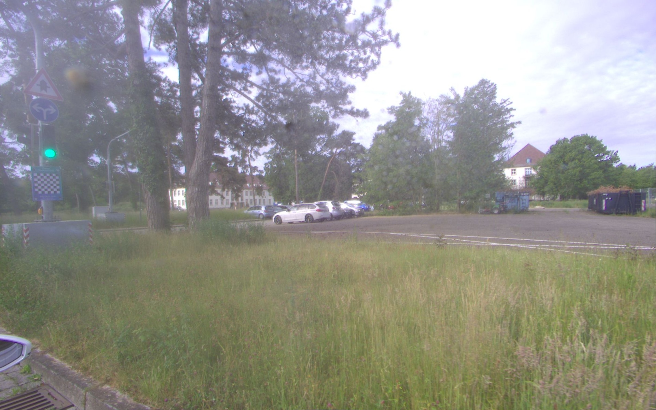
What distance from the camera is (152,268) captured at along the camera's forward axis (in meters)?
6.03

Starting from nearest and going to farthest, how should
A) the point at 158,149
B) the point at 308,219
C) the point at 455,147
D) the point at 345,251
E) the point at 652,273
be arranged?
the point at 652,273 < the point at 345,251 < the point at 158,149 < the point at 308,219 < the point at 455,147

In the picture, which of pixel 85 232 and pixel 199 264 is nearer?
pixel 199 264

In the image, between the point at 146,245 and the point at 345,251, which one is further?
the point at 146,245

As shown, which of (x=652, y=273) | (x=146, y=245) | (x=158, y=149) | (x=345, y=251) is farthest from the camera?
(x=158, y=149)

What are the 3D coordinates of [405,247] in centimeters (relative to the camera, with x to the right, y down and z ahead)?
(155, 70, 674)

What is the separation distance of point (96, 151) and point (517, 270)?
44.0 m

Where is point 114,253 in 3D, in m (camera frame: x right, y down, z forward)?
(-4.93, 0.93, 7.71)

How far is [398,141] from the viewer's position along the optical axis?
98.7ft

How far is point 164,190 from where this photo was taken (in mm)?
11685

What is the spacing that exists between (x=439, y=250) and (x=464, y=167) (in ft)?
65.4

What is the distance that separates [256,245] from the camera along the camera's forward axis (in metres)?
8.97

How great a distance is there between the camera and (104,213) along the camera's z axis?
25593mm

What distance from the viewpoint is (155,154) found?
37.5 ft

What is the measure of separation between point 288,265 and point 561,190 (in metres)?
76.5

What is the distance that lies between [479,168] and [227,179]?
25.8 meters

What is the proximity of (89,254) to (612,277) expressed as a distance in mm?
8746

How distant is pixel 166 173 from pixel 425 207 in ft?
80.3

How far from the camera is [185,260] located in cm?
680

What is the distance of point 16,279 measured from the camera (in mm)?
5383

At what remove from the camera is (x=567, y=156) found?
63260 mm

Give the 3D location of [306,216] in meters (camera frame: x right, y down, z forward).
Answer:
(-1.59, 0.36, 24.26)

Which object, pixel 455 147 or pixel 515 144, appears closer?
pixel 515 144
